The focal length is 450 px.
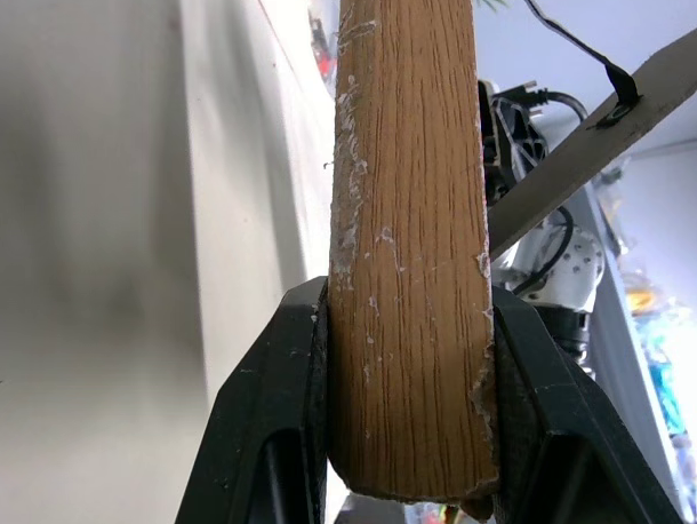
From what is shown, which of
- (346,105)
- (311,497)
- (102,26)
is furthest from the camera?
(102,26)

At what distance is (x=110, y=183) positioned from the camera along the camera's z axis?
0.138m

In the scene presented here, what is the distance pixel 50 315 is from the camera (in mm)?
106

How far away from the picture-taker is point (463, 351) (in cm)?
7.0

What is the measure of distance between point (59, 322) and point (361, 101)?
0.088 m

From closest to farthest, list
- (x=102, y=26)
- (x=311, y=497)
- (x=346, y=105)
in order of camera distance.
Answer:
1. (x=311, y=497)
2. (x=346, y=105)
3. (x=102, y=26)

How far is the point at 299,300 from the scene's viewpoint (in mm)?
81

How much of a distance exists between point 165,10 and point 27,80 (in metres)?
0.095

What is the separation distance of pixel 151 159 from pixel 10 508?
0.113 meters

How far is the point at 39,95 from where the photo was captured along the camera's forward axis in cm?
11.6

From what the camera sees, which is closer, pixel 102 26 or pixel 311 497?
pixel 311 497

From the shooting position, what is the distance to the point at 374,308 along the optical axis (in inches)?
2.91

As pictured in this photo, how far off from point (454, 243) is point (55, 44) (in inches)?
4.93

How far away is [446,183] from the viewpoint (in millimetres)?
81

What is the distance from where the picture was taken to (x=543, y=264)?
1.086ft

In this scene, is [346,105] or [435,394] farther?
[346,105]

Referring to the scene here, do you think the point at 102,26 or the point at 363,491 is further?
the point at 102,26

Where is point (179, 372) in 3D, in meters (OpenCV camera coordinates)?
(-0.058, 0.038, 0.154)

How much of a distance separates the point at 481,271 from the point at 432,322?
0.040 ft

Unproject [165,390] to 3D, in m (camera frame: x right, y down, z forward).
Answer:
(-0.058, 0.041, 0.143)

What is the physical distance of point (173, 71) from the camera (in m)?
0.186

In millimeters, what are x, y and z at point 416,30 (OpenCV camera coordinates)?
(14, -49, 95)

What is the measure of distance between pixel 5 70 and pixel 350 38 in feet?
0.274
